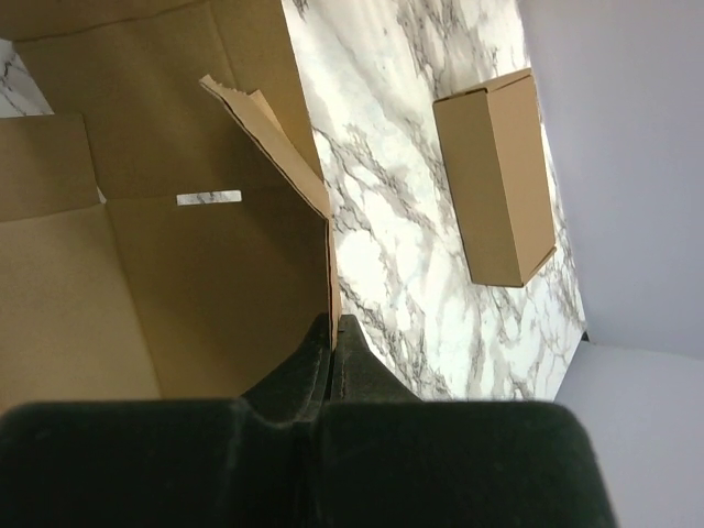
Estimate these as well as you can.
**Question:** how big is the box seen at <490, 121> lengthwise
Give it in metres. Answer in a sentence.
**Answer:** I'd say 0.181 meters.

**Question:** How much distance separates the camera from the box seen at <490, 121>, in metres? Answer in a sentence.
**Answer:** That's 0.348 meters.

